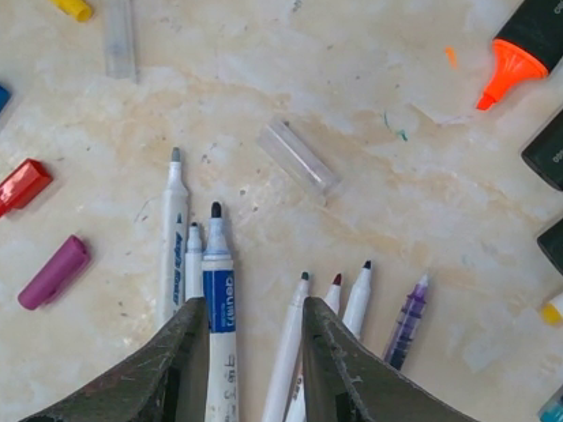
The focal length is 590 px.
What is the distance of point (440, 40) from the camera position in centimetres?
26.8

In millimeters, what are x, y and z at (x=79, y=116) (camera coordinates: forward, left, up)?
(293, 100, 47)

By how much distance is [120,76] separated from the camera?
290 millimetres

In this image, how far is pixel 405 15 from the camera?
271 millimetres

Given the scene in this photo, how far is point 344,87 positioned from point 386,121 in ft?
0.08

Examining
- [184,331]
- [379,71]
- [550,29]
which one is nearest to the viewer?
[184,331]

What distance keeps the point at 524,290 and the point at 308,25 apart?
154 mm

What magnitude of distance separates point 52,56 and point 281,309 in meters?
0.17

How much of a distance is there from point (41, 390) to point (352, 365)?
23.8 centimetres

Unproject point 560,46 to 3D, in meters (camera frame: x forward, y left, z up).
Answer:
(0.247, -0.115, 0.068)

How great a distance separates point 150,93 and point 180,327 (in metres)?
0.19

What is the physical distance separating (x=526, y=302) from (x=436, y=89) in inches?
4.01

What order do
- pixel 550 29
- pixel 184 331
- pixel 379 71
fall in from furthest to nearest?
pixel 379 71, pixel 550 29, pixel 184 331

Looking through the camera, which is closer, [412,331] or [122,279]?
[412,331]

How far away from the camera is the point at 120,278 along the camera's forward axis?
284 mm

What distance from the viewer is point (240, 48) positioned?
0.28m

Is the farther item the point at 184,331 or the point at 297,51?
the point at 297,51

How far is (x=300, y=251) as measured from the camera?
27.1cm

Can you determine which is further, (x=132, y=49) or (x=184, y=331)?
(x=132, y=49)

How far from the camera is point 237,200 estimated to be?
27.8cm

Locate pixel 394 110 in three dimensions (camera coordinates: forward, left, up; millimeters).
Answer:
(269, -51, 45)

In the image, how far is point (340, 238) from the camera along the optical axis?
26.9 centimetres

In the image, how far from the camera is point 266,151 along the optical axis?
0.908 feet
